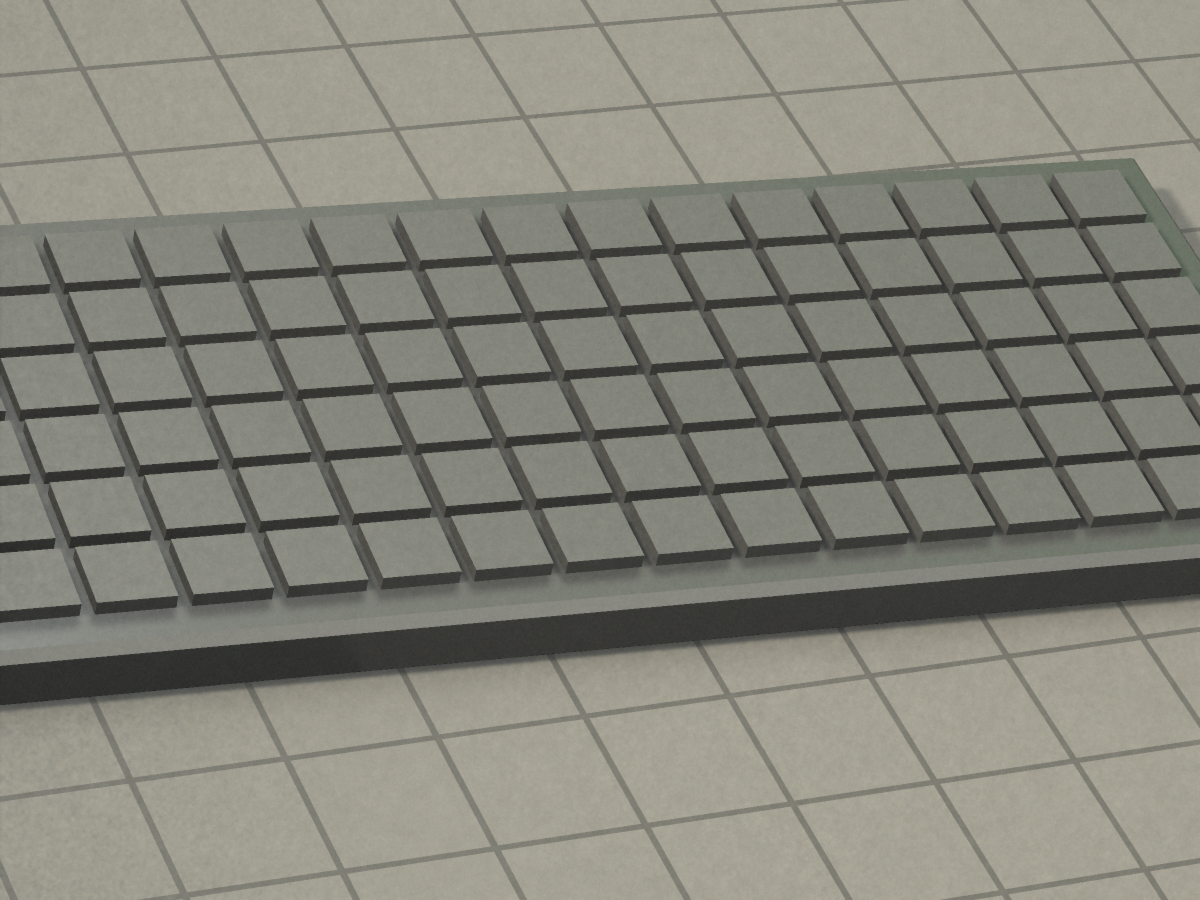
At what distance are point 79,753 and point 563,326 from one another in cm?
15.7

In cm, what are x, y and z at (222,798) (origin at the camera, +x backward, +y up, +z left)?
(-101.0, -6.5, 7.0)

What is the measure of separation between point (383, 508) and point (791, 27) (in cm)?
23.2

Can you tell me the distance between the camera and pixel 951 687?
1073mm

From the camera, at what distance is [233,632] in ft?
3.365

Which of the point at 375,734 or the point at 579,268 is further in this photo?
the point at 579,268

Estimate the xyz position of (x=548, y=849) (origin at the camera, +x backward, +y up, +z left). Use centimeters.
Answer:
(-101.6, -7.5, 1.0)

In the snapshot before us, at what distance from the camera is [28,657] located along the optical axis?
1011 millimetres

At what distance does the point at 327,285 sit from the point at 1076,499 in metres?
0.158

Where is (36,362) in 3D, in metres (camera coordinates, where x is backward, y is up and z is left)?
(-1.072, 0.017, 0.111)

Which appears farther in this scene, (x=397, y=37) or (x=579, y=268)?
(x=397, y=37)

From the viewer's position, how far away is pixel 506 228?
44.67 inches

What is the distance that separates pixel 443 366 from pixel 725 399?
2.28 inches

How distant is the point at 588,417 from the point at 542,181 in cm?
10.3

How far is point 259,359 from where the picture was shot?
1085mm

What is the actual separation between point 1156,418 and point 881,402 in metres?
0.059

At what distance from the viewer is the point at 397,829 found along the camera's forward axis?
101.2cm

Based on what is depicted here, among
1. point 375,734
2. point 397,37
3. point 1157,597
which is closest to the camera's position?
point 375,734

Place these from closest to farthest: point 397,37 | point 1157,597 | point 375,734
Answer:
point 375,734, point 1157,597, point 397,37

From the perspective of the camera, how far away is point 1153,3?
1.279 metres

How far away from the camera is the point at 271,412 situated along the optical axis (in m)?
1.073

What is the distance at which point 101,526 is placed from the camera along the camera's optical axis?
1037 millimetres
